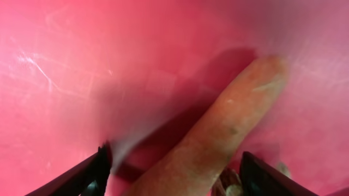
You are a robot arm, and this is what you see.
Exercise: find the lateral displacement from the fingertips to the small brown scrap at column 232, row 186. 3.2 cm to the right.
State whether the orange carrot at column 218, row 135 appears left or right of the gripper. Right.
